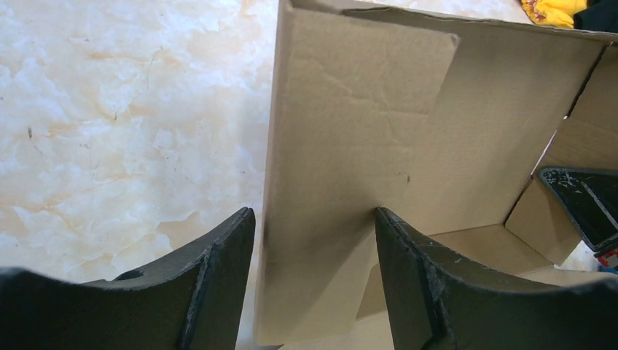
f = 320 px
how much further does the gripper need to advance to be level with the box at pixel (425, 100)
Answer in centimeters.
The box at pixel (425, 100) is 2.4 cm ahead.

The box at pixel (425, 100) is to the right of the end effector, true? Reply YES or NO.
YES

